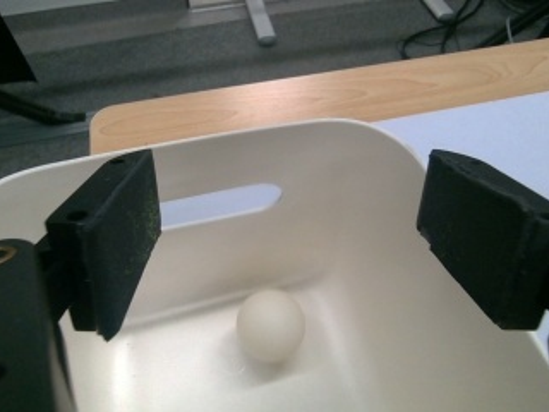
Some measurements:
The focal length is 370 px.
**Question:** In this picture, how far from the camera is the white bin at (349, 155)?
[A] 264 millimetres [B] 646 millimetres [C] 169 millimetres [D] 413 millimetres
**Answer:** [C]

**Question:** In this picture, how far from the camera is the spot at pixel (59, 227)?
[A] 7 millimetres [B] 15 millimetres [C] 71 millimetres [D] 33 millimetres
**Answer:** [C]

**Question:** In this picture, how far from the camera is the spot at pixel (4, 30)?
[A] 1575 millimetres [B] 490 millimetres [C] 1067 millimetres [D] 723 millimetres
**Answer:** [C]

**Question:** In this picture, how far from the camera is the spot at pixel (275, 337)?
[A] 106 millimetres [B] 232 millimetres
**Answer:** [B]

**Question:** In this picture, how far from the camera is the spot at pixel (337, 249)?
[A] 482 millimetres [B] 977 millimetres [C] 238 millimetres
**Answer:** [C]

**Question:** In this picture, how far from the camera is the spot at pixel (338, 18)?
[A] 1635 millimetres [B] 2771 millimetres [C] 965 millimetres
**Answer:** [A]

